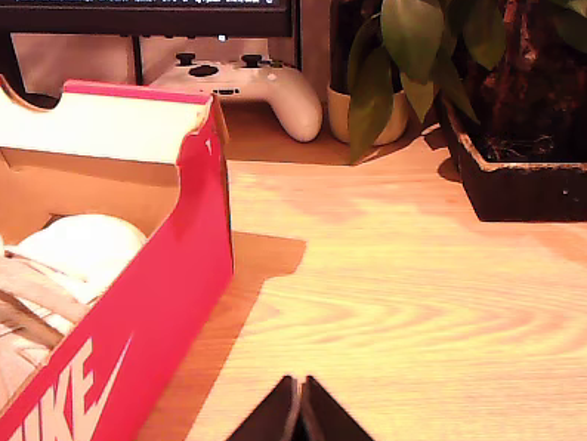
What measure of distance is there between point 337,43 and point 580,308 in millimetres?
273

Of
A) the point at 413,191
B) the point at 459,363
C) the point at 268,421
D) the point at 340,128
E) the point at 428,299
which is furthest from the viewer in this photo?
the point at 340,128

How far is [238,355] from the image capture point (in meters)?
0.332

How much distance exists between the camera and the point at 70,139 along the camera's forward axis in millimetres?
354

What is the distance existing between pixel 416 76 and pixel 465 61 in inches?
2.19

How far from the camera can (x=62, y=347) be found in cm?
21.8

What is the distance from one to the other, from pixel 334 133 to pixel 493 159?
0.137 m

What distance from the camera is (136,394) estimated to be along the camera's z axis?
0.282m

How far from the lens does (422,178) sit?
491 millimetres

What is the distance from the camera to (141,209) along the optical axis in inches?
14.38

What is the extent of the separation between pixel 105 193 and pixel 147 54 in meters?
0.289

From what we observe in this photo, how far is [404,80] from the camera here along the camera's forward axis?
0.496 m

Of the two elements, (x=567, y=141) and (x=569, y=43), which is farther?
(x=567, y=141)

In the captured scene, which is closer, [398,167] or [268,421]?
[268,421]

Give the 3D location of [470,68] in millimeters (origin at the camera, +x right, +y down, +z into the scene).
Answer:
(118, -101, 455)

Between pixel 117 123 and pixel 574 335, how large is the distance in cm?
25.4

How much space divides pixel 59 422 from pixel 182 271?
0.101 metres

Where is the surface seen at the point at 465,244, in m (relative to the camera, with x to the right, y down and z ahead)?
(0.105, 0.015, 0.413)

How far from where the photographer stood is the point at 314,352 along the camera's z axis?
0.333m

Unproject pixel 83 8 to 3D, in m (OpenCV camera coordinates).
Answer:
(-0.136, -0.138, 0.444)

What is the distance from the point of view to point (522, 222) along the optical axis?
43.3cm

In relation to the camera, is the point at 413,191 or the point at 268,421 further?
the point at 413,191

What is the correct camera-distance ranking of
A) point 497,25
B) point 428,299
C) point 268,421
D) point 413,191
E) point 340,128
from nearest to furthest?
point 268,421, point 428,299, point 497,25, point 413,191, point 340,128
